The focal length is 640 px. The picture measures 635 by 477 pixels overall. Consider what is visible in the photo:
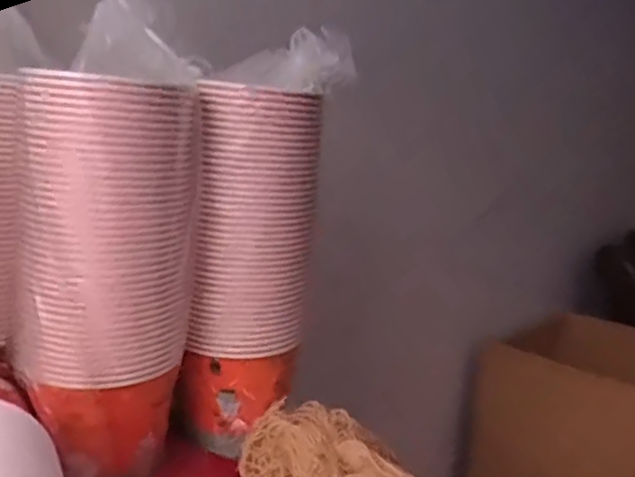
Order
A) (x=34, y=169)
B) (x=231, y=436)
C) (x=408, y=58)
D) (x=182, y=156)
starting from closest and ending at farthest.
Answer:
1. (x=34, y=169)
2. (x=182, y=156)
3. (x=231, y=436)
4. (x=408, y=58)

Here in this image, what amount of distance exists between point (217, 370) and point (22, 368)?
0.208 m

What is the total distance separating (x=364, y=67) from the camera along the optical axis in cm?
144.2

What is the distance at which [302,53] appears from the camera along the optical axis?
0.729 meters

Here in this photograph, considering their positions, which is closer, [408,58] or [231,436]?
[231,436]

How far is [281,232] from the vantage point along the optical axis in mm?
716

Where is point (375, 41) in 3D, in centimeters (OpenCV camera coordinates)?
(12.1, -40.9, 132.3)

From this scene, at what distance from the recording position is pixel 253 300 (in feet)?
2.364

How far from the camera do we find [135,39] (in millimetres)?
663

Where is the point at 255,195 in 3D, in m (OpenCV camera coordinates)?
(-0.067, -0.047, 0.695)

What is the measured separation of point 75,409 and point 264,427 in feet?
0.646

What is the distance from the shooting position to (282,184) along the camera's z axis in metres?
0.702

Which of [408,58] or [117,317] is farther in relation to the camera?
[408,58]

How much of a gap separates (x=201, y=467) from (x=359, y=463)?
218 millimetres

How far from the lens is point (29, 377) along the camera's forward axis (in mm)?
613

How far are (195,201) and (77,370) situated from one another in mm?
207

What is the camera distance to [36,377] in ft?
2.006

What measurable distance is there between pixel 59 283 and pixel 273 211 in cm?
23.2

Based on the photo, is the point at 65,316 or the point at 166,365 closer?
the point at 65,316

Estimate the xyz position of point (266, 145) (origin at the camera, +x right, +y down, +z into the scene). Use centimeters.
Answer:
(-5.5, -10.0, 68.4)

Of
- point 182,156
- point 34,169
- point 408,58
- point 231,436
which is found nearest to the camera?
point 34,169

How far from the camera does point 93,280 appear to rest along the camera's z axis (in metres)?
0.614

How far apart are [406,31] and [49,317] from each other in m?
0.846
